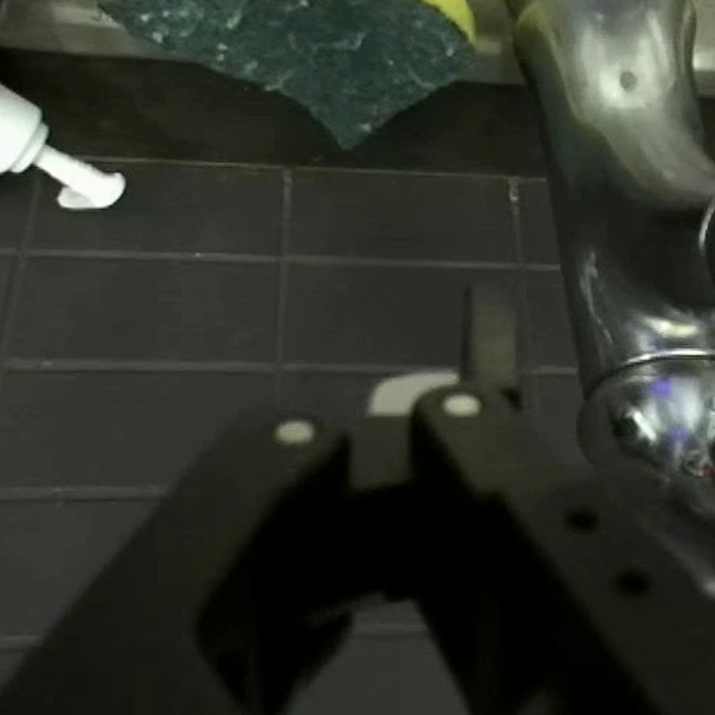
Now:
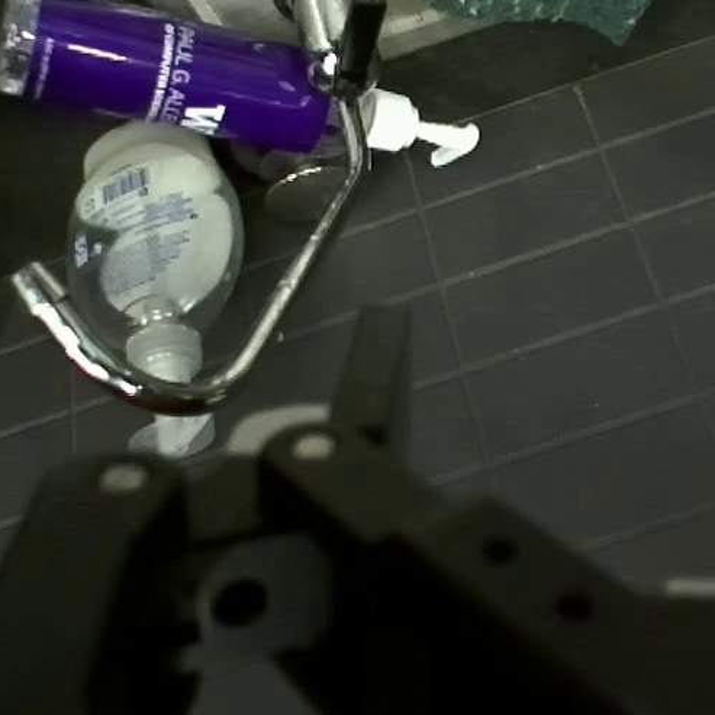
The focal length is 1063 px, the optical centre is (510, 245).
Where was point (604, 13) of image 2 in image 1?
[334, 105]
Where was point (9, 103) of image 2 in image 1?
out of view
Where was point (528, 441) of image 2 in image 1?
[32, 613]
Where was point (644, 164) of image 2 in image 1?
[336, 296]
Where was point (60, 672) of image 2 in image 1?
on the gripper
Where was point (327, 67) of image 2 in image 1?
out of view
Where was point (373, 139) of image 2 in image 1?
out of view
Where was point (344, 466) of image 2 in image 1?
on the gripper
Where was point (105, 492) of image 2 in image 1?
on the gripper
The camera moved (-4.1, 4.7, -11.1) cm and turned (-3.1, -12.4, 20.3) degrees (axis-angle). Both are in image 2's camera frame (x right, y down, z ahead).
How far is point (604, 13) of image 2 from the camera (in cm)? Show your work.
Match in image 1: (334, 105)
Lens distortion: small
Corrected for the turn = (334, 105) rotated by (3.1, 12.4, -20.3) degrees = (513, 79)
Disparity in x = 513 - 604 = -91 px
Pixels from centre = 513 - 510 = 3 px
Depth = (focal length * move right - pixels from centre * move ahead) / disparity = (1063 * (-4.1) - 3 * (-11.1)) / (-91) = (-4358.3 - (-33.3)) / (-91) = -4325 / (-91) = 47.5 cm
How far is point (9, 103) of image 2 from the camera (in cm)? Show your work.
Match in image 1: out of view, so can't triangulate
Estimated depth ≈ 49.6 cm
